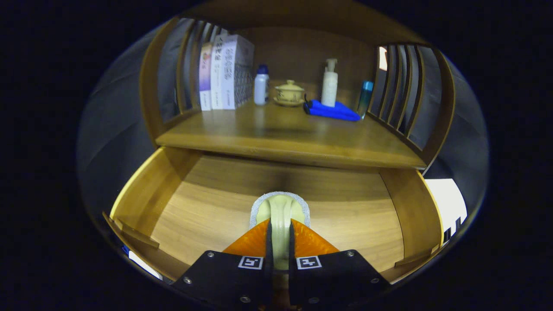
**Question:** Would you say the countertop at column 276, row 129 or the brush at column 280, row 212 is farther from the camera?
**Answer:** The countertop

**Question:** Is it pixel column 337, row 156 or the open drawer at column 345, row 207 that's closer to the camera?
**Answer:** Pixel column 337, row 156

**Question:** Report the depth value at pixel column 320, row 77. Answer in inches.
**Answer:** ~14.9 in

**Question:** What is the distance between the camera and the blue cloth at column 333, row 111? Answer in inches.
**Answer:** ~12.3 in

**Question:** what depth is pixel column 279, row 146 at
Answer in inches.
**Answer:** ~7.3 in

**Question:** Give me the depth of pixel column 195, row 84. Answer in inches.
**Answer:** ~9.9 in

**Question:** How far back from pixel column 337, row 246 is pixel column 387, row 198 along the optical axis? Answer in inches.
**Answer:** ~3.0 in

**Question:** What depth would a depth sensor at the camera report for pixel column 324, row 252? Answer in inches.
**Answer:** ~2.9 in

